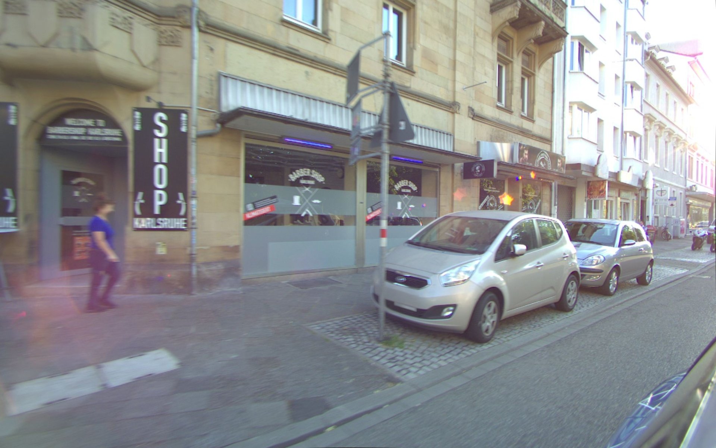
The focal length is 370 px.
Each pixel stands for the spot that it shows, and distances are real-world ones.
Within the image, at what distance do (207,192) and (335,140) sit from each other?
2805 millimetres

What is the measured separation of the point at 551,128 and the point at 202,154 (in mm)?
14191

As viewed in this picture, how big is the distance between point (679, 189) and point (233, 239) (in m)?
38.0

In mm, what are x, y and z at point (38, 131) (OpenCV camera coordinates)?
(-5268, -1428, 6206)

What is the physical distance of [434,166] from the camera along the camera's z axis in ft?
34.6

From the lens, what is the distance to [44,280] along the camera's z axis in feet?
21.0

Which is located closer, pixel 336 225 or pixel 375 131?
pixel 375 131

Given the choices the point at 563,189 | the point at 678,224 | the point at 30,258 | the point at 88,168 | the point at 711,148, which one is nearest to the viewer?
the point at 30,258

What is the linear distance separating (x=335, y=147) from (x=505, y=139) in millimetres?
7511

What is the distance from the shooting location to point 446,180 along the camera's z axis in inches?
429

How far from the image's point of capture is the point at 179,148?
6291mm

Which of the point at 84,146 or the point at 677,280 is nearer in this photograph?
the point at 84,146

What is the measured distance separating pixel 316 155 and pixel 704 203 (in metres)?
46.5

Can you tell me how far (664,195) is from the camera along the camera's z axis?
25.7 meters

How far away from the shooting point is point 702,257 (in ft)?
49.6

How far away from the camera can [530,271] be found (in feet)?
16.8

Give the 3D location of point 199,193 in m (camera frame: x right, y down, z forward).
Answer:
(-2.67, -0.45, 6.44)

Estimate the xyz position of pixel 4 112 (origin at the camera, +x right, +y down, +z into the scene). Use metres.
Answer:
(-5.62, -1.65, 5.98)

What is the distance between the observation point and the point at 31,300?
5.78 metres

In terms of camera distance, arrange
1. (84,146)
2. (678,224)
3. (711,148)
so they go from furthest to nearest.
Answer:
(711,148)
(678,224)
(84,146)

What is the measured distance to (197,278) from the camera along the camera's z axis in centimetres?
634

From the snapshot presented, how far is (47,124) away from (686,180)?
43.6 m

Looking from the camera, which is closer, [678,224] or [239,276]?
[239,276]
